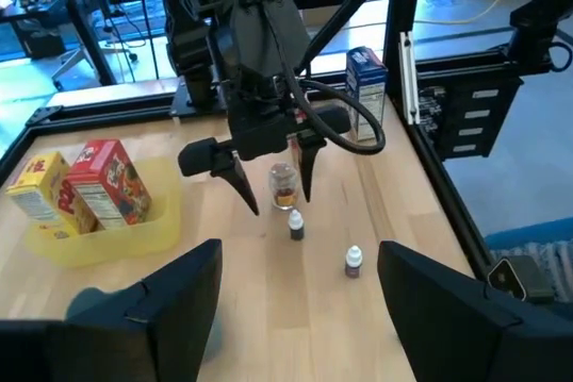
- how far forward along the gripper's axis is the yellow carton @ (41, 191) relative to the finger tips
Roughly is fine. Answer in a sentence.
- Along where the gripper points, the separation between its tips and the yellow carton @ (41, 191) is 28 cm.
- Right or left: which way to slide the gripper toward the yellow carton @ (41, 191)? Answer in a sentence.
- In the photo, the yellow carton @ (41, 191) is found to the left of the gripper.
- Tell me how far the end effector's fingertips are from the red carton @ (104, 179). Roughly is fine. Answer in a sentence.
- Measured from the fingertips, the red carton @ (104, 179) is 37 cm away.
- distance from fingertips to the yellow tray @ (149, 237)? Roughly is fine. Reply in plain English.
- Straight-line range from the fingertips to the yellow tray: 36 cm.
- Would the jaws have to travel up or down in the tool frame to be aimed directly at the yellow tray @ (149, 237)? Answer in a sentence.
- In the gripper frame, the vertical direction toward the yellow tray @ (149, 237) is down.
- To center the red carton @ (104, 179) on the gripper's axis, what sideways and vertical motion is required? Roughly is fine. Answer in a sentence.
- The in-plane displacement from the gripper axis to the red carton @ (104, 179) amounts to 21 cm left and 7 cm down.
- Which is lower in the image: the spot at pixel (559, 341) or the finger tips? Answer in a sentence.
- The spot at pixel (559, 341) is lower in the image.
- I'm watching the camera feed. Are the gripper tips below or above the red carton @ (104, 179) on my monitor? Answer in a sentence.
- The gripper tips appear below the red carton @ (104, 179) in the image.
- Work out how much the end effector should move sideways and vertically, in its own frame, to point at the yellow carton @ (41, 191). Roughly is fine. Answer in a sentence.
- To line the gripper up with the yellow carton @ (41, 191) in its own frame, it should move 28 cm left and 8 cm down.
